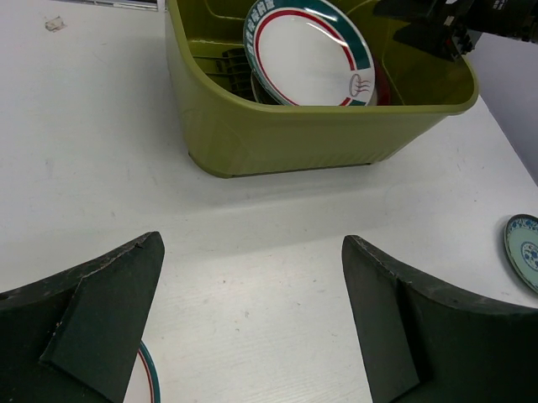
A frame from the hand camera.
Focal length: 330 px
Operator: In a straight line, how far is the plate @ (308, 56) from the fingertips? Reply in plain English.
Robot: The separation between the fingertips and the plate @ (308, 56) measures 392 mm.
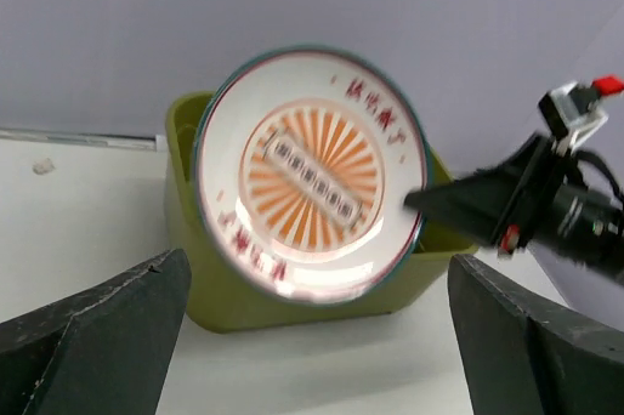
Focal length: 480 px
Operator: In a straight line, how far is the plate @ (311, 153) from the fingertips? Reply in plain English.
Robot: The separation between the fingertips and the plate @ (311, 153) measures 217 mm.
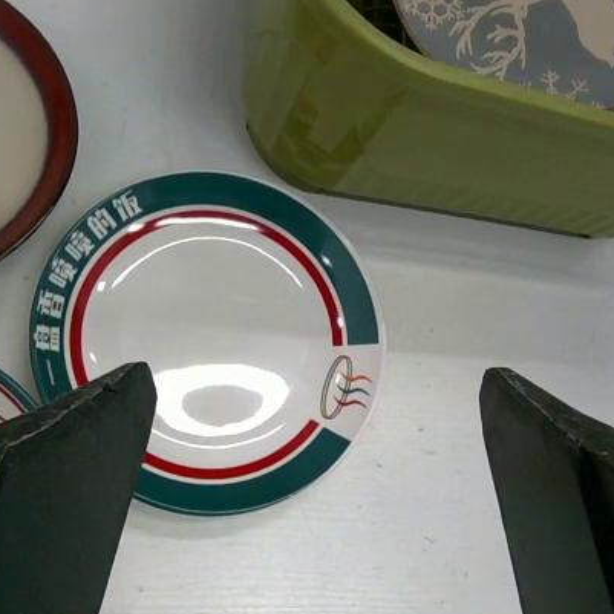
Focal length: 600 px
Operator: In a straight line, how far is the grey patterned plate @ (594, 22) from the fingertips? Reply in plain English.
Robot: The separation between the fingertips and the grey patterned plate @ (594, 22) measures 332 mm.
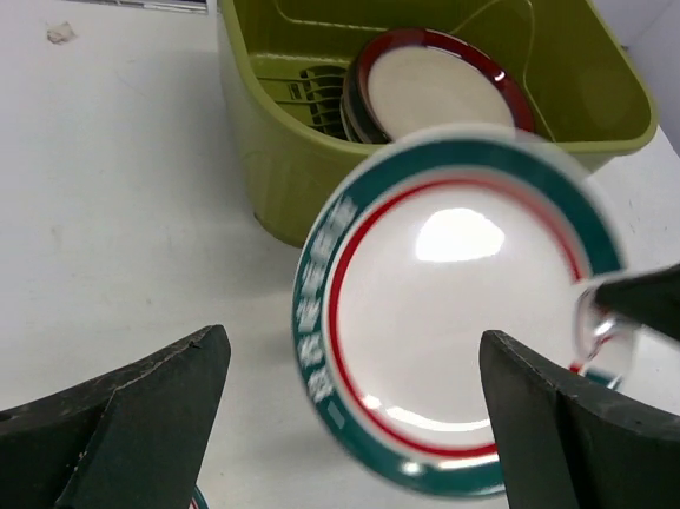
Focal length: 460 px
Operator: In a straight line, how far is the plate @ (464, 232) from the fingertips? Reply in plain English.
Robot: The separation between the fingertips and the plate @ (464, 232) measures 151 mm.
